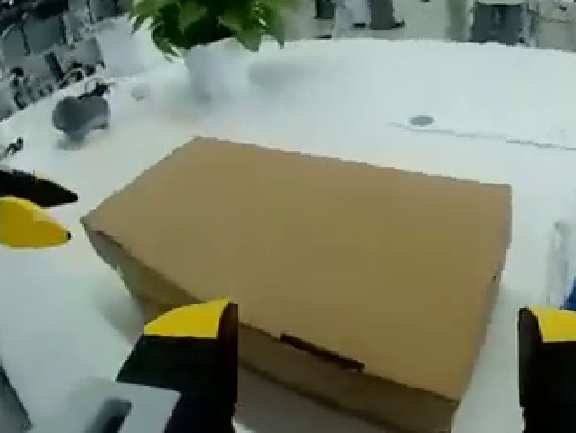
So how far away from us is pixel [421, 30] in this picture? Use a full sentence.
Pixel [421, 30] has a depth from the camera of 2755mm.
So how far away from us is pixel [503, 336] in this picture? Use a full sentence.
Pixel [503, 336] has a depth from the camera of 220mm.
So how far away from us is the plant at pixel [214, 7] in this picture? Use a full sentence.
The plant at pixel [214, 7] has a depth from the camera of 614mm.
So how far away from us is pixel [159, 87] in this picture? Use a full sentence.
Pixel [159, 87] has a depth from the camera of 975mm.
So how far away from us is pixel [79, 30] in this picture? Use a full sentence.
Pixel [79, 30] has a depth from the camera of 5618mm.
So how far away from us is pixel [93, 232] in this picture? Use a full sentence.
Pixel [93, 232] has a depth from the camera of 266mm.
